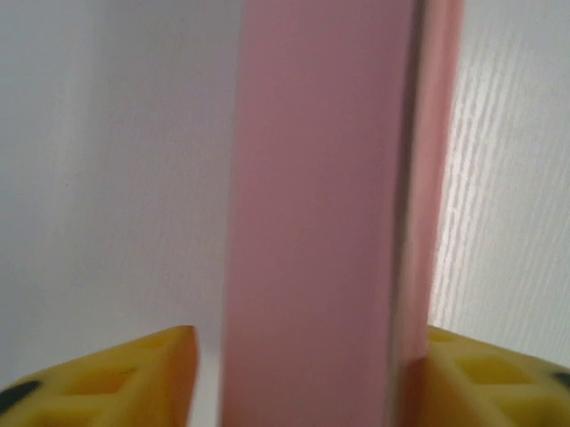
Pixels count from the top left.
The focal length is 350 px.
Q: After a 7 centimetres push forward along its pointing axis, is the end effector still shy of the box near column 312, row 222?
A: No
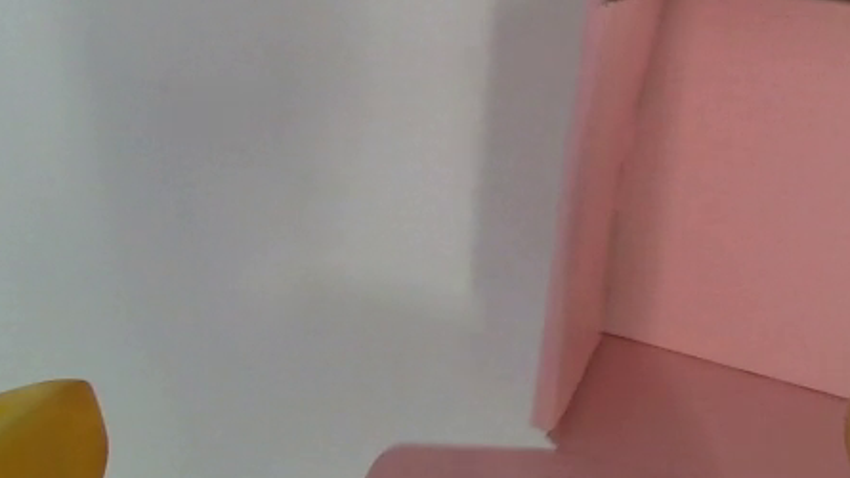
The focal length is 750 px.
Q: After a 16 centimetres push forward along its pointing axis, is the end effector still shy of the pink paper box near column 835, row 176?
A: No
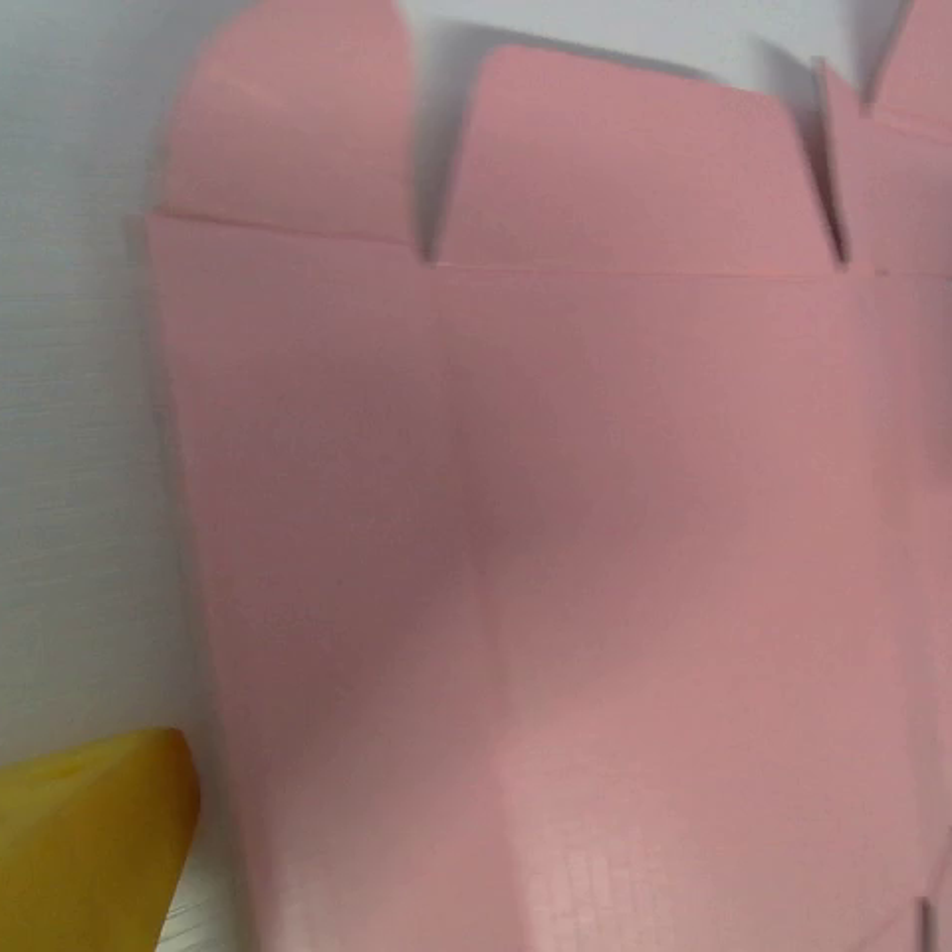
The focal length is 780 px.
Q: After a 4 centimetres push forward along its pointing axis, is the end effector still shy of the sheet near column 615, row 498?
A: Yes
